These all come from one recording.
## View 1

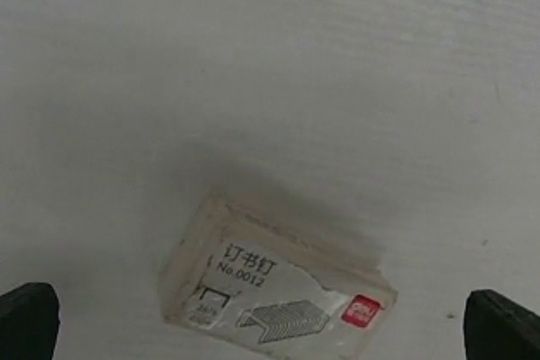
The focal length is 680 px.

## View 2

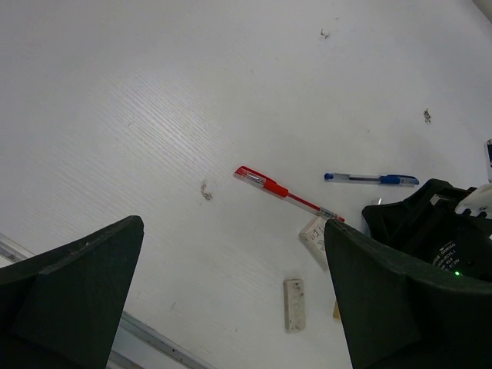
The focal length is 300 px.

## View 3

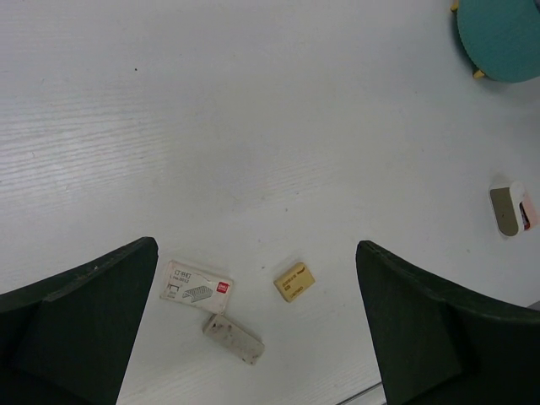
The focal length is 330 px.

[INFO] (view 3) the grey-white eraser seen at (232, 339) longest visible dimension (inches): 2.2
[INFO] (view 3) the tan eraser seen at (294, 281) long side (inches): 1.3
